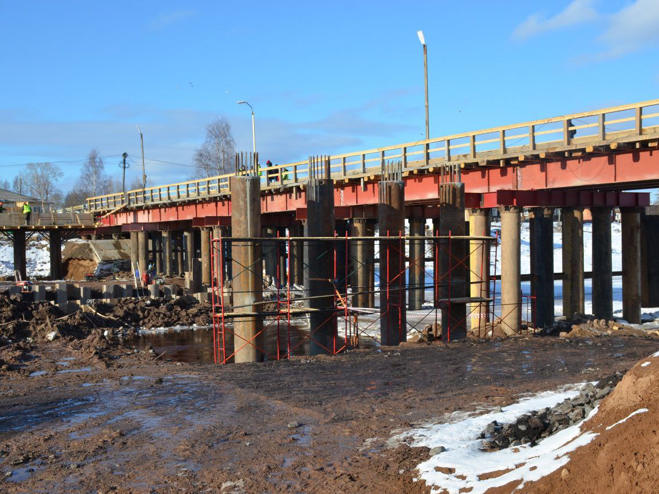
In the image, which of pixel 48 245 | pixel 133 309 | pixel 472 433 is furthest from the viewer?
pixel 48 245

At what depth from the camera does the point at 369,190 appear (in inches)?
973

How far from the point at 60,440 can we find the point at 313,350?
29.7 feet

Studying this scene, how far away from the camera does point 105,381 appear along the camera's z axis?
12.5m

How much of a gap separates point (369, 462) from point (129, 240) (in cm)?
4550

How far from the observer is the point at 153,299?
26249 millimetres

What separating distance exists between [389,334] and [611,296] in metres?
8.26

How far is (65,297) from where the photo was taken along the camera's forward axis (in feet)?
78.3

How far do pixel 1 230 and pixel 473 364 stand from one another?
31.6 meters

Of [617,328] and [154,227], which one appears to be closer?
[617,328]

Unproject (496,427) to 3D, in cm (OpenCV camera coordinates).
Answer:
(199, 215, 817)

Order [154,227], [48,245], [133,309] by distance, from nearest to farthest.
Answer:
[133,309]
[154,227]
[48,245]

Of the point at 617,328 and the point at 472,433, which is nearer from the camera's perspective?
the point at 472,433

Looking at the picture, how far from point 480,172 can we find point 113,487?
1584 centimetres

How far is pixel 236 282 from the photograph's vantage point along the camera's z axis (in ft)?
86.7

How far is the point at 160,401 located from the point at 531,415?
5.60 metres

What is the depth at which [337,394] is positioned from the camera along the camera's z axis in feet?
35.2

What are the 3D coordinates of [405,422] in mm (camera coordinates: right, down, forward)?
(997, 2290, 8958)

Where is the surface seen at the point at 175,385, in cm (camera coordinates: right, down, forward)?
(-269, 242, 1186)

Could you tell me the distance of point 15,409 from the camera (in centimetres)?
1040

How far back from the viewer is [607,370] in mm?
11773

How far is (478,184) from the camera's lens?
2061 centimetres

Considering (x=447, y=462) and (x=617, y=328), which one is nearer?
(x=447, y=462)
